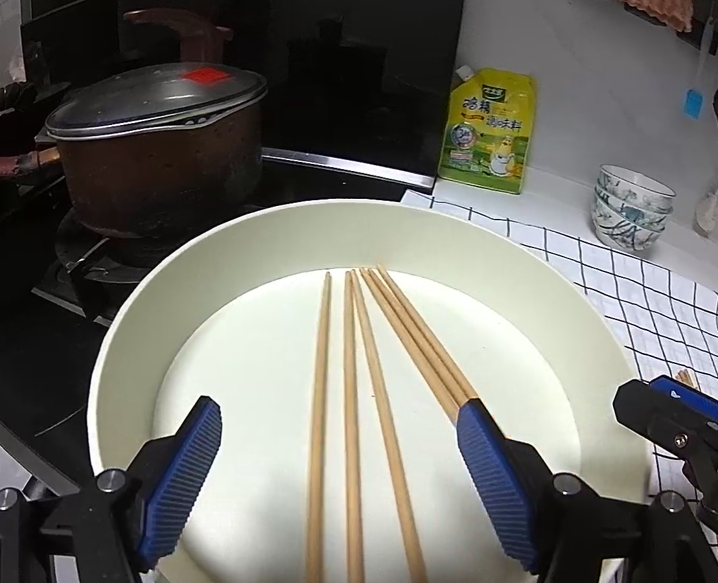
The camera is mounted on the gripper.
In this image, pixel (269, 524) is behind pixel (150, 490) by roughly 9.2 centimeters.
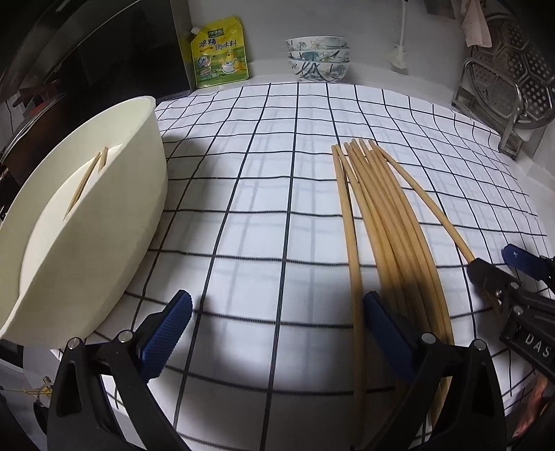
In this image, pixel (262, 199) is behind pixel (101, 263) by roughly 7.7 centimeters.
